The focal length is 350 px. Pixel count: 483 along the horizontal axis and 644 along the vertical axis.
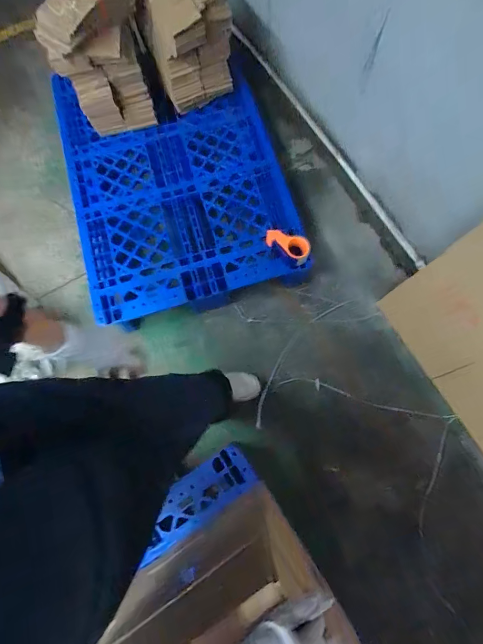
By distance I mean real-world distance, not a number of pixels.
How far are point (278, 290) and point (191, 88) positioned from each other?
875 millimetres

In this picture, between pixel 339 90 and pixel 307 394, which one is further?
pixel 339 90

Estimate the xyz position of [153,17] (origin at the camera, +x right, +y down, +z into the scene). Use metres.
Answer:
(-0.294, -1.025, 1.177)

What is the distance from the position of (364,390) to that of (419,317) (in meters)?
0.33

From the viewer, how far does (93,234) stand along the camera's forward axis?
1380 mm

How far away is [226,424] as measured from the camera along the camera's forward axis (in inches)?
50.84

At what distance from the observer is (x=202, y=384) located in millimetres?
782

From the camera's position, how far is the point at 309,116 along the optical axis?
1533 mm

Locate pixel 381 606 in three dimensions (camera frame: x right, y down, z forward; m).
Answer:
(0.587, 1.190, 1.466)

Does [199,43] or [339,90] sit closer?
[199,43]

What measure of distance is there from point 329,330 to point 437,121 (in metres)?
0.92

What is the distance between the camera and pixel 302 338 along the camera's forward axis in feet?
4.50

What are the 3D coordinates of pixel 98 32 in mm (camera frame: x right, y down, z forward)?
(-459, -930, 1126)

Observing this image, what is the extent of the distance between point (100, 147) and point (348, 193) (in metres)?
1.04

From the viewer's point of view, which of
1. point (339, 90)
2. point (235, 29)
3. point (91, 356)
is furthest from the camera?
point (339, 90)

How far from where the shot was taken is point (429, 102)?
1360mm

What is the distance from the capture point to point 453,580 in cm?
148.7

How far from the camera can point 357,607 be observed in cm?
148.2

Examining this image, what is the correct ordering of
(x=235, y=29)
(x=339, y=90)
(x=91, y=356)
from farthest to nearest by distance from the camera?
(x=339, y=90)
(x=235, y=29)
(x=91, y=356)

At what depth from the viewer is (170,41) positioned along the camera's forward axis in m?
1.25

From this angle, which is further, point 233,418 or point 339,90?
point 339,90

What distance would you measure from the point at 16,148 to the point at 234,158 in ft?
4.68

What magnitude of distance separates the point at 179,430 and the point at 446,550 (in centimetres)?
155.6
